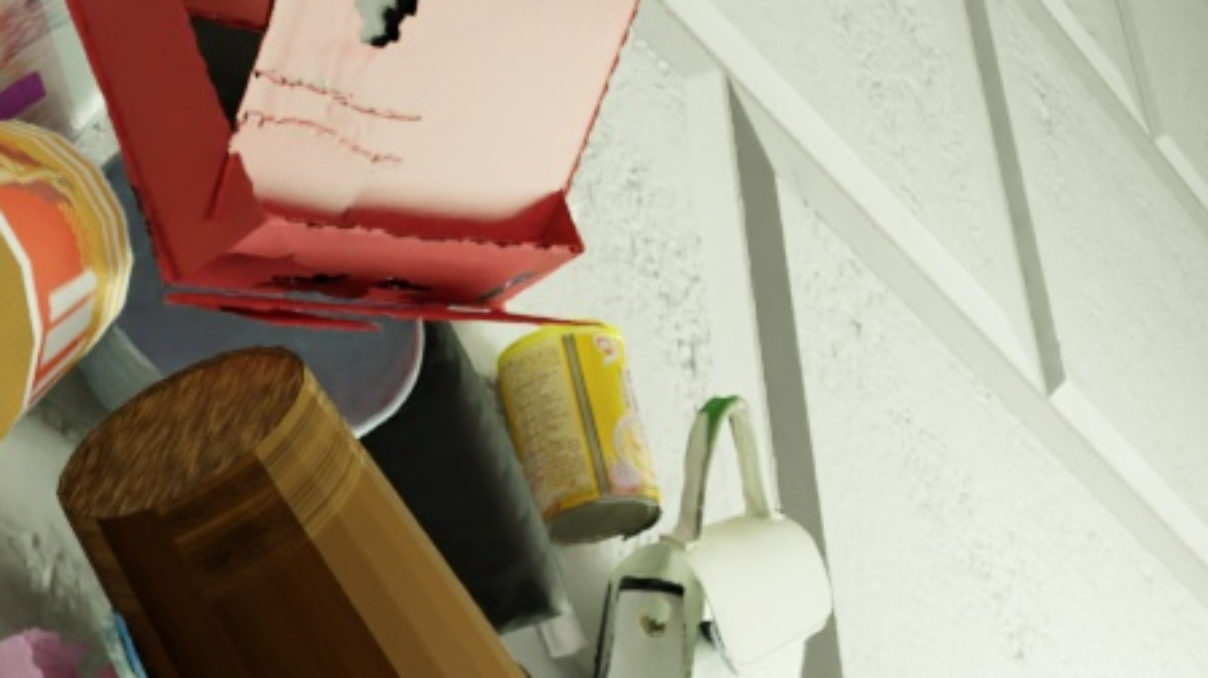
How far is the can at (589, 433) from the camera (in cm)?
126.1
